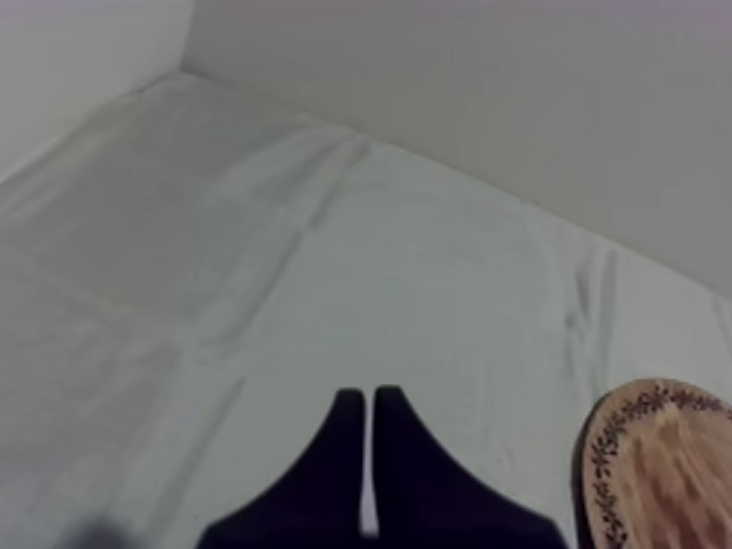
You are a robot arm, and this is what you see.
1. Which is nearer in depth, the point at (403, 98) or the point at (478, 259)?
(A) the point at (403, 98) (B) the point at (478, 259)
(B) the point at (478, 259)
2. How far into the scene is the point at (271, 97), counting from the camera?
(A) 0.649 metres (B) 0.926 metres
(A) 0.649 metres
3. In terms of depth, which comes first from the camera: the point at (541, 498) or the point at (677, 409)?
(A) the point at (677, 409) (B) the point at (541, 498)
(B) the point at (541, 498)
